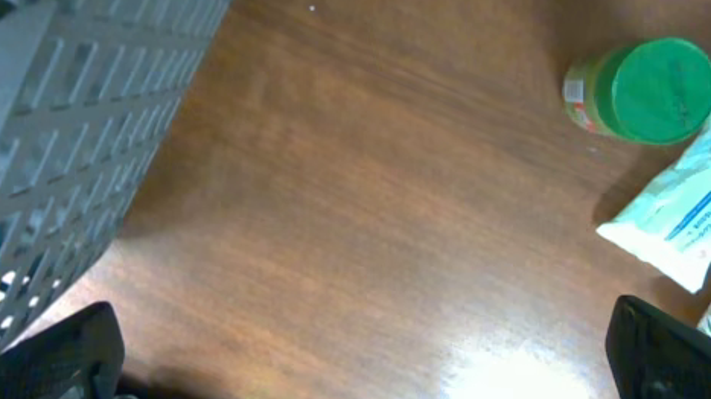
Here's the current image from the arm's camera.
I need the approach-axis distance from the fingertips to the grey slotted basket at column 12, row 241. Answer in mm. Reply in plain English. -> In the gripper's forward direction, the gap from the tips to the grey slotted basket at column 12, row 241 measures 91 mm.
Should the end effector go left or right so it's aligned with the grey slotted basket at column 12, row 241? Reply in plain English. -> With respect to the fingers, the grey slotted basket at column 12, row 241 is located on the left.
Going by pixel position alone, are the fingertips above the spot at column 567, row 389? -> Yes.
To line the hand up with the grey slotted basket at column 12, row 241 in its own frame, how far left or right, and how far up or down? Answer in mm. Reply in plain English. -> The alignment correction needed for the grey slotted basket at column 12, row 241 in the tool frame is 144 mm to the left and 48 mm down.
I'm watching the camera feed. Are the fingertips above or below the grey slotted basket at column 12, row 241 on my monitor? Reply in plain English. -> In the picture, the fingertips are below the grey slotted basket at column 12, row 241.
